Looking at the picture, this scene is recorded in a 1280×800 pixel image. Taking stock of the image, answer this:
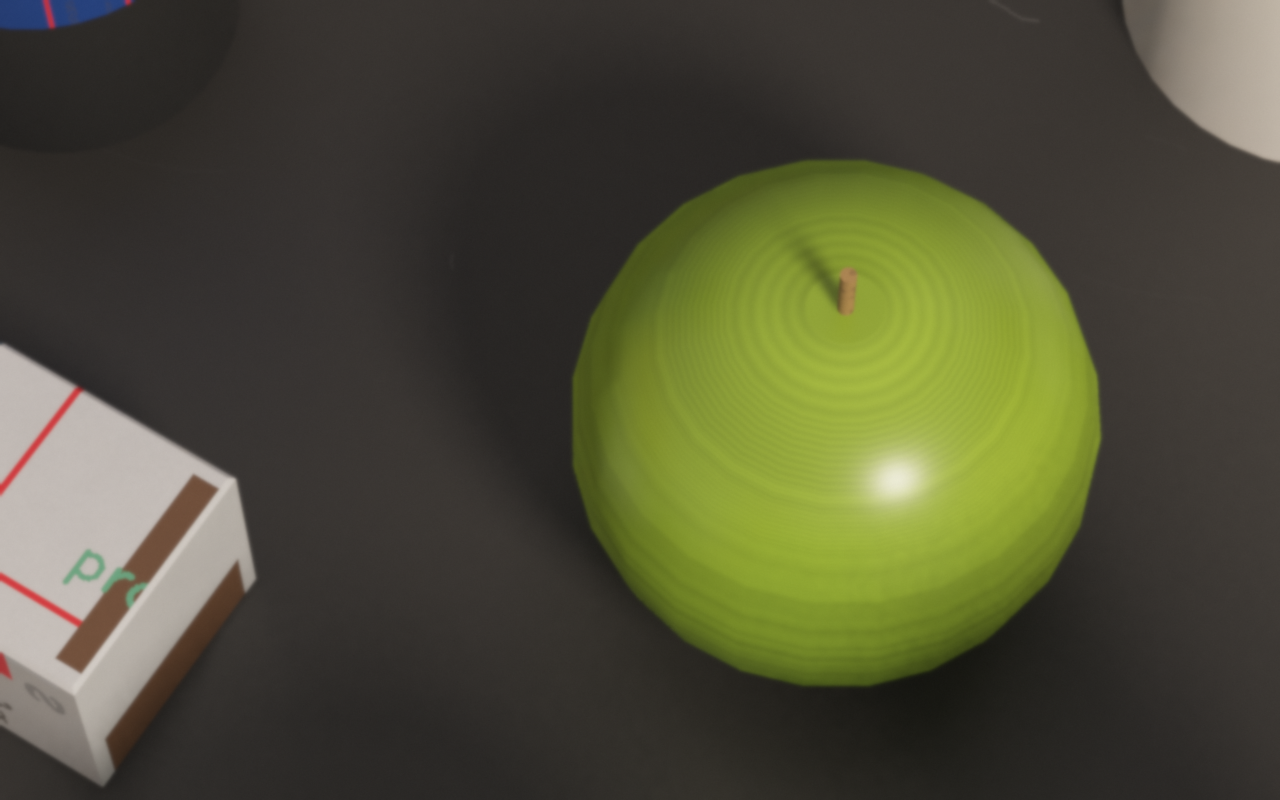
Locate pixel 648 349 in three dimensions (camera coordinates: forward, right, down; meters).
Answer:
(0.613, 0.001, -0.007)

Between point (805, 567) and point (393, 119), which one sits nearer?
point (805, 567)

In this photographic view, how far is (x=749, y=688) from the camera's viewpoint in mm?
659

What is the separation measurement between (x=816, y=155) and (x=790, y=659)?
0.379 feet

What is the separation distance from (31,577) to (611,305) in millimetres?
97

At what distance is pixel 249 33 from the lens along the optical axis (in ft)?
2.341

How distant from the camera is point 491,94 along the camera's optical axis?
2.323ft

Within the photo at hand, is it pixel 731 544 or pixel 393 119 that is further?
pixel 393 119

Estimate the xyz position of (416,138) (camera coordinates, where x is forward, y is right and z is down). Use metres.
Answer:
(0.704, -0.038, -0.045)

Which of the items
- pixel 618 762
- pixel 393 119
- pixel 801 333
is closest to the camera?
pixel 801 333

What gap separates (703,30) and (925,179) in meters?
0.096

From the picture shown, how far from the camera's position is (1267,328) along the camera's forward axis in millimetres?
688

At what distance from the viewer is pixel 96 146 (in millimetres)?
702

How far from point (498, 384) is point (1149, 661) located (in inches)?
4.57

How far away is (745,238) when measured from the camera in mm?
614

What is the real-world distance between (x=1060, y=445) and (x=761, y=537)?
0.048m

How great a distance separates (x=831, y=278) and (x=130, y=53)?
14.0cm

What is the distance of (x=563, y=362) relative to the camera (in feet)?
2.247

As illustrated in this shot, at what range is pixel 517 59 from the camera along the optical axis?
0.711 metres

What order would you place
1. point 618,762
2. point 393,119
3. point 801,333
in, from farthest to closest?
point 393,119 > point 618,762 > point 801,333

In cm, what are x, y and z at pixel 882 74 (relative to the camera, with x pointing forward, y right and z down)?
(71.0, 4.2, -5.6)

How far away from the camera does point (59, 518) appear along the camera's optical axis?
2.064 ft
